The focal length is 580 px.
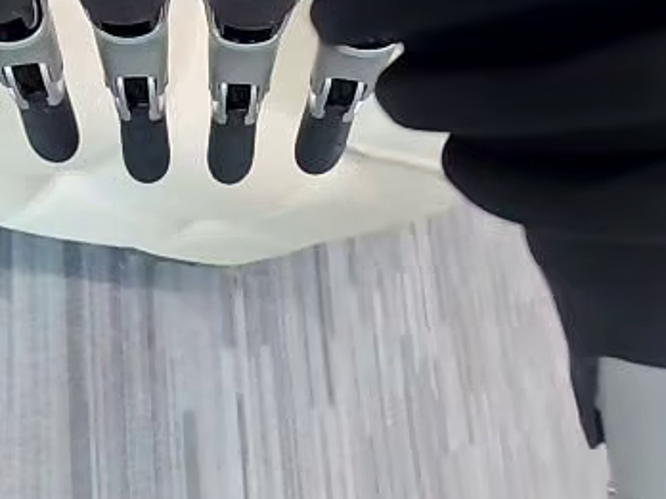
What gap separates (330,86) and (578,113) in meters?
0.084

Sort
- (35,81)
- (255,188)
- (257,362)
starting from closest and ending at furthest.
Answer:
(35,81) < (255,188) < (257,362)

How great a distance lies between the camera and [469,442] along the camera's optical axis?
1439 millimetres

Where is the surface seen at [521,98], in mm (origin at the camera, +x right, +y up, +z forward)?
(20, 16, 66)

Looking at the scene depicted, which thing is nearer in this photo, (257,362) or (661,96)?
(661,96)

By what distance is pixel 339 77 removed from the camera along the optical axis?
0.135m

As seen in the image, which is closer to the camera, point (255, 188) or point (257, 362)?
point (255, 188)

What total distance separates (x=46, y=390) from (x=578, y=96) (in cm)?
71.4

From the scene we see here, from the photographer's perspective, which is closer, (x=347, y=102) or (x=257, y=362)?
(x=347, y=102)

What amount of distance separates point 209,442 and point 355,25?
839 mm

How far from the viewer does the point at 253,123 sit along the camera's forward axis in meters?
0.162

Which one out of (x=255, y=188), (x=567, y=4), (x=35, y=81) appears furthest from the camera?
(x=255, y=188)

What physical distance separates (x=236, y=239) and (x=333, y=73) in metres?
0.672

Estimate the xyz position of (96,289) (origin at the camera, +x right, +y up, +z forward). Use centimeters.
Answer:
(-31.3, -5.3, 72.9)

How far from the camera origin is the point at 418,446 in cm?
123.2

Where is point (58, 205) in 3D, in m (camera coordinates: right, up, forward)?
(-0.297, 0.048, 0.592)

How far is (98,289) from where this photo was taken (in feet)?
2.400

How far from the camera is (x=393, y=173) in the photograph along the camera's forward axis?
2.259ft

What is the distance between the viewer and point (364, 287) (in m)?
1.167

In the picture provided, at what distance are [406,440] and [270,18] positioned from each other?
1170mm

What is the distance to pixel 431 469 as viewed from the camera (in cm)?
125.4

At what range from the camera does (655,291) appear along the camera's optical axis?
9.8 centimetres

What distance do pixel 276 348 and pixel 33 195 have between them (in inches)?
19.48
